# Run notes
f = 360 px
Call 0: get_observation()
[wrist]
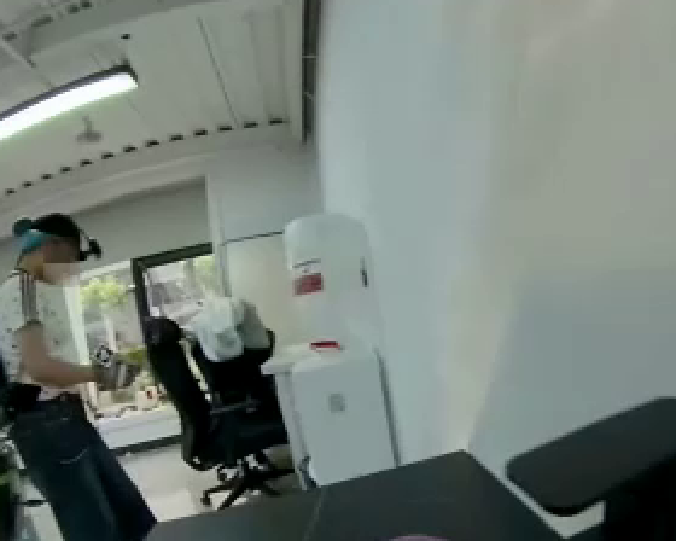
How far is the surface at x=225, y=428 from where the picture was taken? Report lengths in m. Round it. 2.0 meters
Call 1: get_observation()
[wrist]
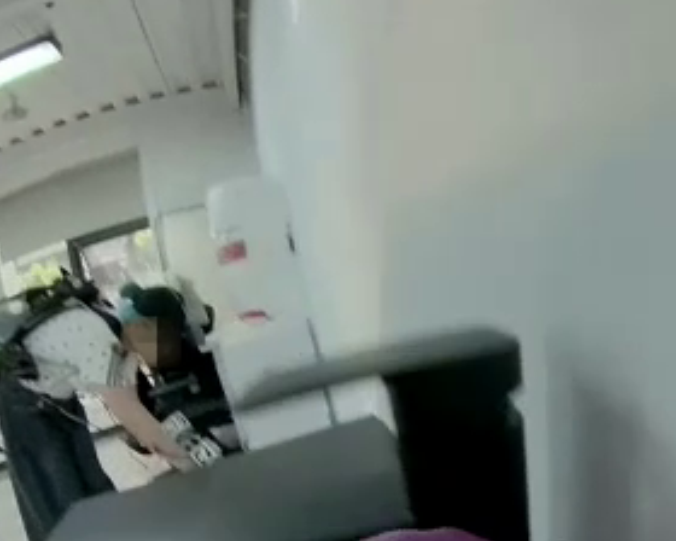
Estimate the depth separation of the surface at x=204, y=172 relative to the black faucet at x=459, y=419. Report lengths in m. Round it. 3.5 meters
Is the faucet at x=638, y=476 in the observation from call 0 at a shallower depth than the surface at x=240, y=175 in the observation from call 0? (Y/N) Y
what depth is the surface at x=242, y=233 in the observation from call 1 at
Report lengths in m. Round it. 1.2 meters
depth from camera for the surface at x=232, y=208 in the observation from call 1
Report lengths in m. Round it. 1.2 meters
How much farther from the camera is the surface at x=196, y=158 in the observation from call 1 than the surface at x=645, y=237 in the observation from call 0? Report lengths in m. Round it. 3.5 meters
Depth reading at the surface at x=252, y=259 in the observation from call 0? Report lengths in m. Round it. 3.8 meters
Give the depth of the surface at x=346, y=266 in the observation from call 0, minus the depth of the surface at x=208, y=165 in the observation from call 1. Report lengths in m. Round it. -2.4 meters
